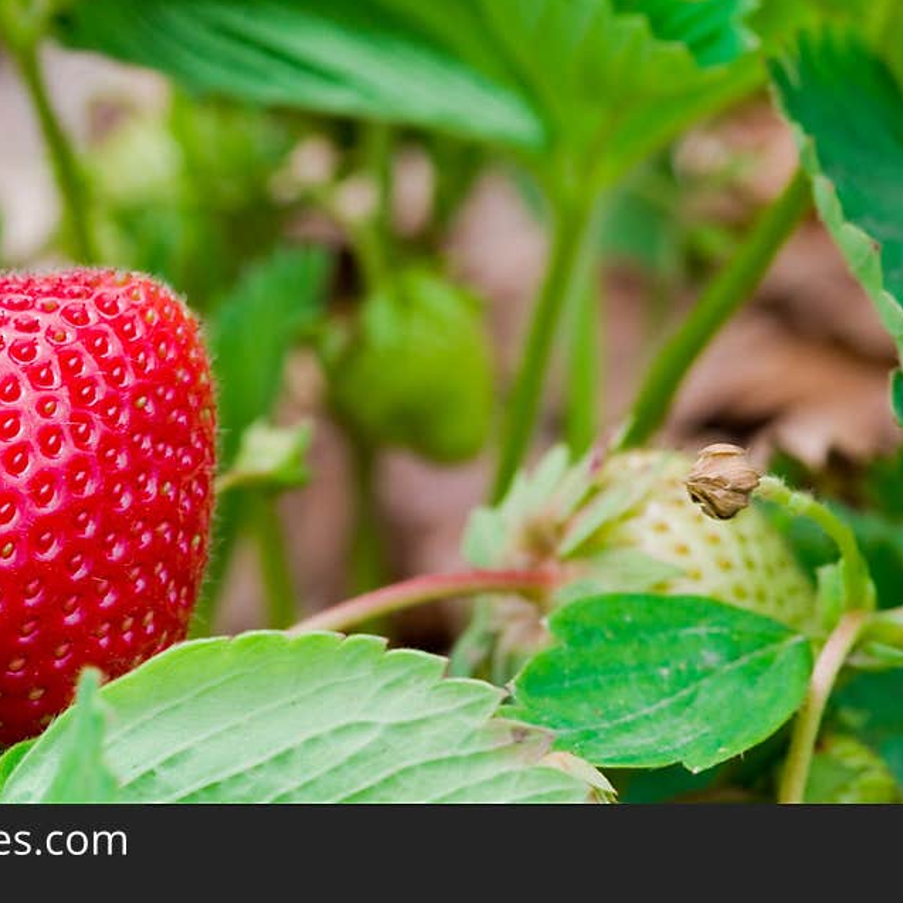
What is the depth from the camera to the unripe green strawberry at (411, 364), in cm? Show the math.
Opposite edges: (415, 264), (415, 454)
True span parallel to the image plane: about 2.1 cm
Span in pixels = 454 - 264 = 190 px
Focal length: about 4030 px
Depth = focal length * true span / span in pixels = 4030 * 2.1 / 190 = 44.5 cm
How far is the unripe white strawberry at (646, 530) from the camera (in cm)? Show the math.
Opposite edges: (463, 534), (813, 591)
True span parallel to the image plane: about 2.6 cm
Span in pixels = sqrt((813 - 463)^2 + (591 - 534)^2) = 355 px
Depth = focal length * true span / span in pixels = 4030 * 2.6 / 355 = 29.5 cm
